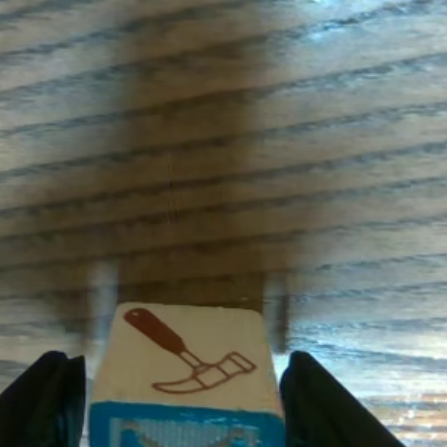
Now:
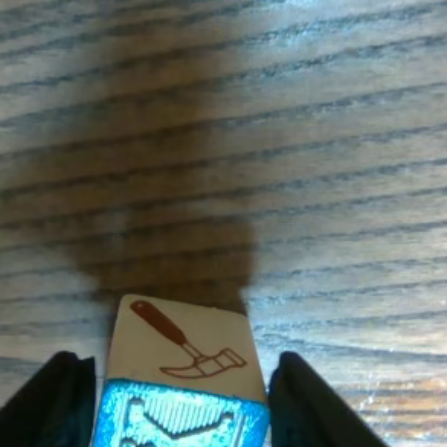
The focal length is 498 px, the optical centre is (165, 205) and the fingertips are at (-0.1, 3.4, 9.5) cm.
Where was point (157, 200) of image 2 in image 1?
[166, 184]
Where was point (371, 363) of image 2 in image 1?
[412, 372]
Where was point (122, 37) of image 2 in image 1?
out of view
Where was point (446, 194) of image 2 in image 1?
out of view
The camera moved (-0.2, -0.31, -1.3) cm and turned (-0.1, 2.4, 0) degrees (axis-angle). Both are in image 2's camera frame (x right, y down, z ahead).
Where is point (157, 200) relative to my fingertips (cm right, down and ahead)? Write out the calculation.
Match in image 1: (166, 184)
Lens distortion: small
Corrected for the turn = (166, 184) rotated by (0.1, -2.4, 0) degrees = (145, 183)
Shift in y = 183 - 200 = -17 px
Pixels from centre = 183 - 205 = -22 px
Depth = (focal length * move down - pixels from centre * move ahead) / shift = (498 * (-0.31) - (-22) * (-1.3)) / (-17) = (-154.38 - 28.6) / (-17) = -182.98 / (-17) = 10.8 cm
Right of the camera = (x - centre x) * depth / focal length = (157 - 165) * 10.8 / 498 = -0.2 cm
Down from the camera = (y - centre y) * depth / focal length = (200 - 205) * 10.8 / 498 = -0.1 cm
From the fingertips = (right, down, depth) - fingertips = (-0.2, -0.1, 10.8) - (-0.1, 3.4, 9.5) = (-0.1, -3.5, 1.3) cm
Between the fingers? no
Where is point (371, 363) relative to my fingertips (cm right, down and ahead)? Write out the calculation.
Match in image 1: (412, 372)
Lens distortion: small
Corrected for the turn = (412, 372) rotated by (0.1, -2.4, 0) degrees = (386, 368)
Shift in x = 386 - 371 = 15 px
Pixels from centre = 386 - 165 = 221 px
Depth = (focal length * move right - pixels from centre * move ahead) / shift = (498 * (-0.2) - 221 * (-1.3)) / 15 = (-99.6 - (-287.3)) / 15 = 187.7 / 15 = 12.5 cm
Right of the camera = (x - centre x) * depth / focal length = (371 - 165) * 12.5 / 498 = 5.2 cm
Down from the camera = (y - centre y) * depth / focal length = (363 - 205) * 12.5 / 498 = 4.0 cm
From the fingertips = (right, down, depth) - fingertips = (5.2, 4.0, 12.5) - (-0.1, 3.4, 9.5) = (5.3, 0.6, 3.0) cm
Between the fingers? no
